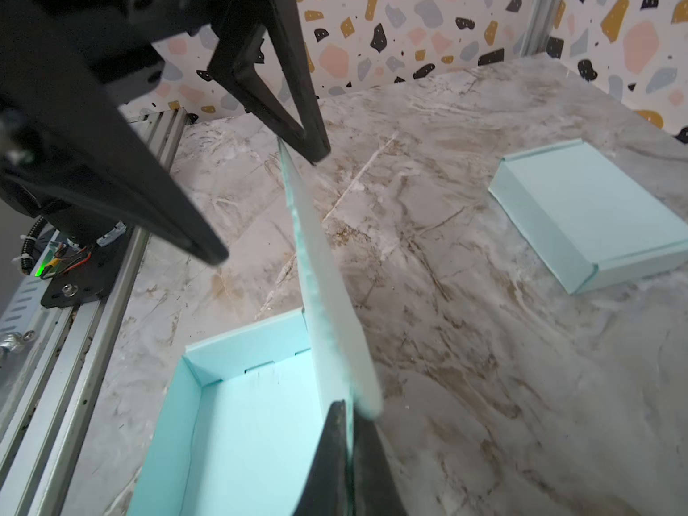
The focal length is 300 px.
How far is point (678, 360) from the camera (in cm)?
23.9
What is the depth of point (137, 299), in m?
0.33
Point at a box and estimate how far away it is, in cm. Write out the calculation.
Pixel: (604, 234)
Edges: (538, 253), (632, 180)
Size in the image = sqrt((632 - 538)^2 + (253 - 180)^2) = 119 px
True size ≈ 11.6 cm
Depth = focal length * true size / size in the image = 300 * 11.6 / 119 = 29.2 cm
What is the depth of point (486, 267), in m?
0.31
